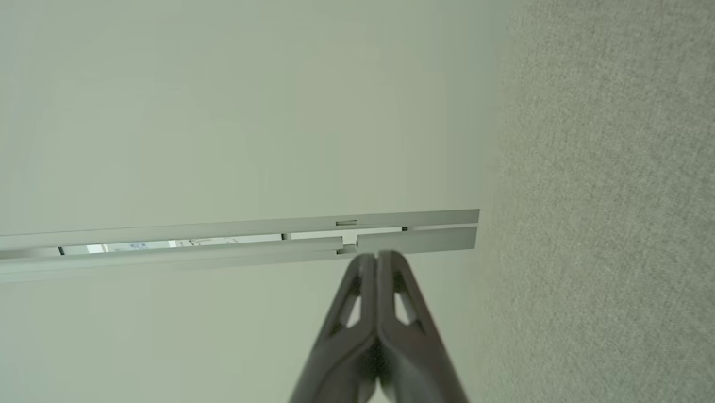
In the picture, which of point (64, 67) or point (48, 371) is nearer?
point (64, 67)

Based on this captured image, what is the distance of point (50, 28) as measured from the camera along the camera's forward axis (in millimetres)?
614

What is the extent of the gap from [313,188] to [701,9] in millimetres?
608

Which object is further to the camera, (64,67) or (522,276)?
(64,67)

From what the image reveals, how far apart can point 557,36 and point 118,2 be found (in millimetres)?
562

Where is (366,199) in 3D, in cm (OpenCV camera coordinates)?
(1.4, -0.1, 75.3)

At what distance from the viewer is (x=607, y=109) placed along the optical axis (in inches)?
8.54

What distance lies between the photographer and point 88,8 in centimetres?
60.7

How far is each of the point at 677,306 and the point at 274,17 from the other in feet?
1.90

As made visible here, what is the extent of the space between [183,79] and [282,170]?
0.611 feet

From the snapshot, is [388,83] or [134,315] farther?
[134,315]

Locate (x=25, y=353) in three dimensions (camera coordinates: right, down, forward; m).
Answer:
(-0.584, 0.268, 0.795)

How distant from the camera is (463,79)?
67.2cm

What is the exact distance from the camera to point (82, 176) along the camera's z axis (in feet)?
2.31

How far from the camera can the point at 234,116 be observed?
0.68 m

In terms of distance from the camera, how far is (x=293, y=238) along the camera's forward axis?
0.77m

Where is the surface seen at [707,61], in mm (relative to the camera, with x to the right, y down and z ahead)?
(120, -48, 159)

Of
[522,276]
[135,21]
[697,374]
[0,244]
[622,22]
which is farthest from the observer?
[0,244]

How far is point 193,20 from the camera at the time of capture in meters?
0.62

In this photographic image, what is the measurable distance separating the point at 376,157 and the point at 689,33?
55.9 centimetres

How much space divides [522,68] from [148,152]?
1.851ft

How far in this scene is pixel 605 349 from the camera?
0.21 m

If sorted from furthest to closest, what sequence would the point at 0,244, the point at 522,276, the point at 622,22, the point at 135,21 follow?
the point at 0,244, the point at 135,21, the point at 522,276, the point at 622,22
